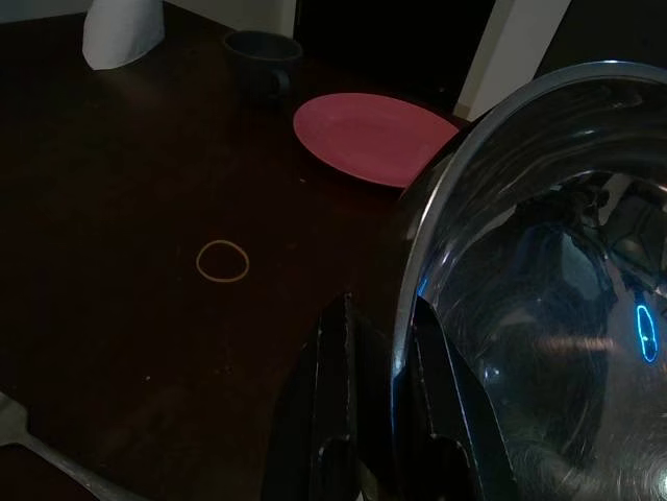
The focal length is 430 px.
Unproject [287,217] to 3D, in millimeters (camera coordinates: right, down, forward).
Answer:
(-44, -29, 385)

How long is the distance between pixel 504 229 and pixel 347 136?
0.39 meters

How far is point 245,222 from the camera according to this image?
372mm

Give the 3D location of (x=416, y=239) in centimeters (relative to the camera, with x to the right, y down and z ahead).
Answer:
(1.4, -0.2, 7.6)

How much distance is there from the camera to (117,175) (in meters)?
0.40

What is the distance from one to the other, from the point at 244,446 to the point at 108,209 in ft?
0.78

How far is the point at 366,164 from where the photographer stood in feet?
1.54

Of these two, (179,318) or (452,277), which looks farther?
(179,318)

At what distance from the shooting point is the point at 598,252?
150 mm

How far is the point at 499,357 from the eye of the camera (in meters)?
0.14

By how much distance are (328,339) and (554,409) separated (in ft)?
0.35

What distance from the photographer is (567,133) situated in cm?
12.0

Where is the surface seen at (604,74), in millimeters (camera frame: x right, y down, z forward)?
(59, -38, 92)

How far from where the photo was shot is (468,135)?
0.271 feet

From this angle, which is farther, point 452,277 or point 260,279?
point 260,279

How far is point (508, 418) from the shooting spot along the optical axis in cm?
13.5

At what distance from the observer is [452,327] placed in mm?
131

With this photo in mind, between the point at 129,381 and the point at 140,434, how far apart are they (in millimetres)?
35

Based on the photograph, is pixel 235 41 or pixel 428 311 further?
pixel 235 41

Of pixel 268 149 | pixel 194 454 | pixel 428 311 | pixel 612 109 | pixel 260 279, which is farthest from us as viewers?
pixel 268 149

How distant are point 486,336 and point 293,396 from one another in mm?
86

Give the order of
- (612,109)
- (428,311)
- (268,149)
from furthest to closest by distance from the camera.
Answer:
(268,149) > (612,109) > (428,311)

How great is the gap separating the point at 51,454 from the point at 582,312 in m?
0.25
